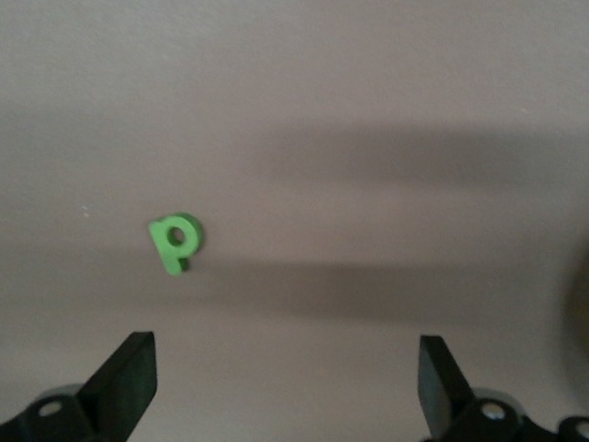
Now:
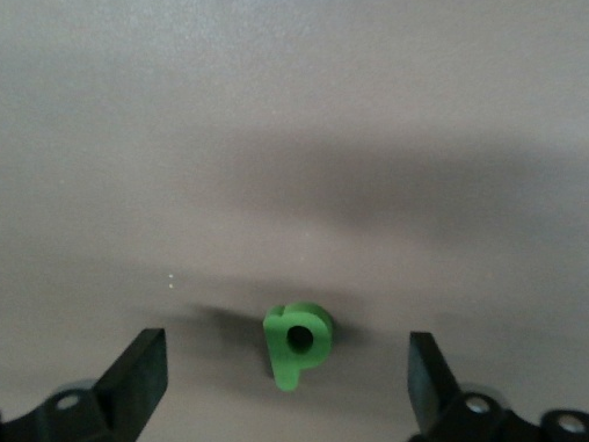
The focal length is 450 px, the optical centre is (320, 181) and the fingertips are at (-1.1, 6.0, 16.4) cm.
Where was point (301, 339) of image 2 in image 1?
[180, 238]
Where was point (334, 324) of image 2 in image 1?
[200, 225]
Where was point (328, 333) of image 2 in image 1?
[196, 231]
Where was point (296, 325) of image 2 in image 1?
[171, 226]
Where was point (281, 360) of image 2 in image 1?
[165, 252]
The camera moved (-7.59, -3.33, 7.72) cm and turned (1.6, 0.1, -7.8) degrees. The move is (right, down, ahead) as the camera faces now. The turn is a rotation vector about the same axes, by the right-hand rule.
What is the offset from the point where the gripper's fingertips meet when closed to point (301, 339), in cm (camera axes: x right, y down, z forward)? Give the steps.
Match in image 1: (180, 238)
Lens distortion: small
Without the rotation = (180, 238) rotated by (-1.6, -0.1, 7.8) degrees = (171, 231)
Shift in x = 171 - 301 = -130 px
Pixels from centre = 171 - 320 = -149 px
Depth = (focal length * move right - pixels from centre * move ahead) / shift = (450 * (-7.59) - (-149) * 7.72) / (-130) = (-3415.5 - (-1150.28)) / (-130) = -2265.22 / (-130) = 17.4 cm
Right of the camera = (x - centre x) * depth / focal length = (301 - 320) * 17.4 / 450 = -0.7 cm
Down from the camera = (y - centre y) * depth / focal length = (339 - 181) * 17.4 / 450 = 6.1 cm
Offset = (right, down, depth) - fingertips = (-0.7, 6.1, 17.4) - (-1.1, 6.0, 16.4) = (0.4, 0.1, 1.0) cm
Is that point where the fingertips would close? maybe
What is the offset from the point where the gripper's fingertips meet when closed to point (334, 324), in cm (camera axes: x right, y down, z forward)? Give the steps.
Match in image 1: (200, 225)
Lens distortion: small
Without the rotation = (200, 225) rotated by (-1.6, -0.1, 7.8) degrees = (193, 221)
Shift in x = 193 - 334 = -141 px
Pixels from centre = 193 - 320 = -127 px
Depth = (focal length * move right - pixels from centre * move ahead) / shift = (450 * (-7.59) - (-127) * 7.72) / (-141) = (-3415.5 - (-980.44)) / (-141) = -2435.06 / (-141) = 17.3 cm
Right of the camera = (x - centre x) * depth / focal length = (334 - 320) * 17.3 / 450 = 0.5 cm
Down from the camera = (y - centre y) * depth / focal length = (324 - 181) * 17.3 / 450 = 5.5 cm
Offset = (right, down, depth) - fingertips = (0.5, 5.5, 17.3) - (-1.1, 6.0, 16.4) = (1.6, -0.5, 0.9) cm
Is that point where the fingertips would close? maybe
